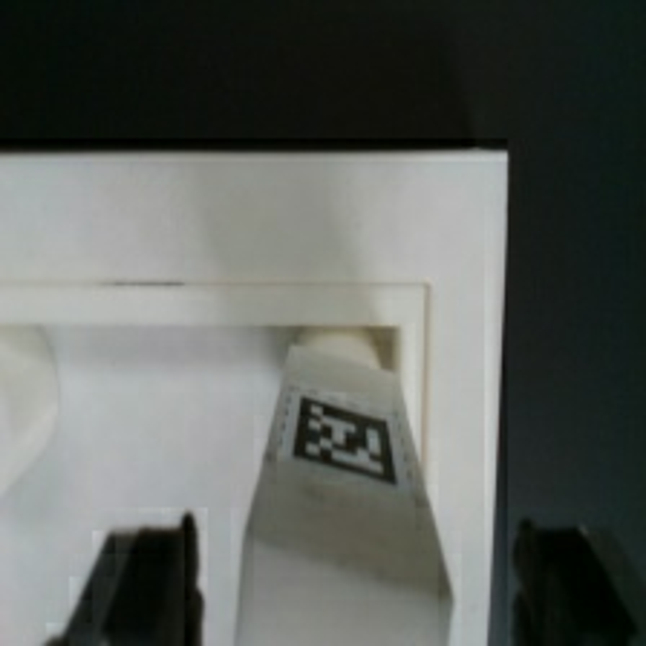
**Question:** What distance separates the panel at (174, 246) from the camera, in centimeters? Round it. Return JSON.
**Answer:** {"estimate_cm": 13}

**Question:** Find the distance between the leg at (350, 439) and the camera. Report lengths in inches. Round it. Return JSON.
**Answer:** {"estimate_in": 4}

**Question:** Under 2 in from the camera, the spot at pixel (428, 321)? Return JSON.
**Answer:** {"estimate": false}

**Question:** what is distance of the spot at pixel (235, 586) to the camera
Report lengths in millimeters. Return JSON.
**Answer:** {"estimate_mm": 168}

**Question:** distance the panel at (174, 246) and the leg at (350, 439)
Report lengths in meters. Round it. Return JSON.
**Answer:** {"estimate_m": 0.06}

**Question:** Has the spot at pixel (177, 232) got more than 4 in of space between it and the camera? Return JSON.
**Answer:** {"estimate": true}

